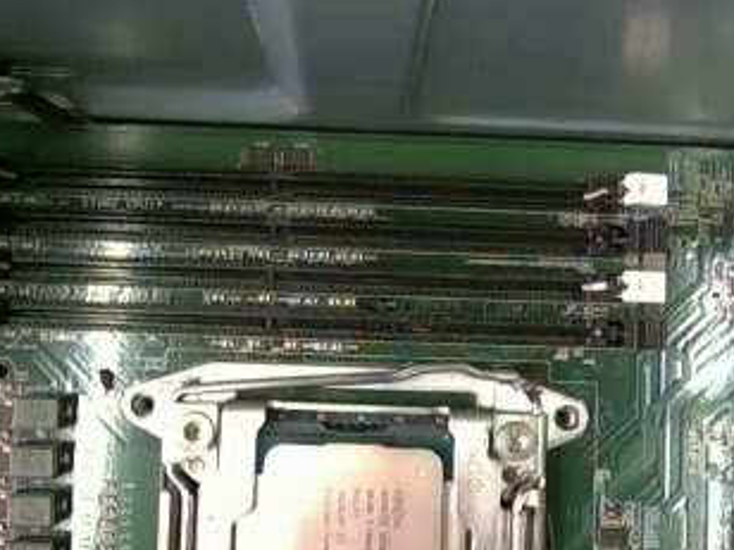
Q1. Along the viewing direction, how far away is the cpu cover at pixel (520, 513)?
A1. Looks like 20.3cm.

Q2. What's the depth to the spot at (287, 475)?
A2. About 20.2cm from the camera.

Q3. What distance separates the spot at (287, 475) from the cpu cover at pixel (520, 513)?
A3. Just about 5.1cm.

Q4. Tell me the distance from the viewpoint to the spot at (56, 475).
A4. Estimated at 20.4cm.

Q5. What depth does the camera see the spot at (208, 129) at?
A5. The depth is 21.5cm.

